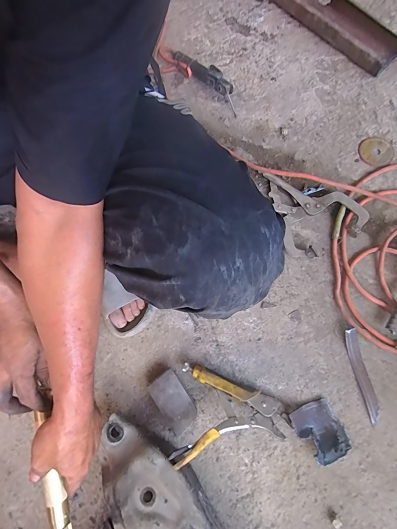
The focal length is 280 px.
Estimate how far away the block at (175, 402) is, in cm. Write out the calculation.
Opposite edges: (157, 377), (189, 426)
Physical size ≈ 11.2 cm
Size in the image = sqrt((189 - 157)^2 + (426 - 377)^2) = 59 px
Depth = focal length * physical size / size in the image = 280 * 11.2 / 59 = 53.2 cm
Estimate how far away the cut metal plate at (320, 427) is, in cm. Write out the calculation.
Opposite edges: (302, 405), (338, 459)
Physical size ≈ 11.8 cm
Size in the image = sqrt((338 - 302)^2 + (459 - 405)^2) = 65 px
Depth = focal length * physical size / size in the image = 280 * 11.8 / 65 = 50.8 cm
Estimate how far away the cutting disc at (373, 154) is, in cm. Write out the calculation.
Opposite edges: (357, 152), (393, 152)
Physical size ≈ 8.1 cm
Size in the image = 393 - 357 = 36 px
Depth = focal length * physical size / size in the image = 280 * 8.1 / 36 = 63.0 cm
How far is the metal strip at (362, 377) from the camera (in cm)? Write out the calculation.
Opposite edges: (347, 329), (376, 422)
Physical size ≈ 18.5 cm
Size in the image = sqrt((376 - 347)^2 + (422 - 329)^2) = 97 px
Depth = focal length * physical size / size in the image = 280 * 18.5 / 97 = 53.4 cm
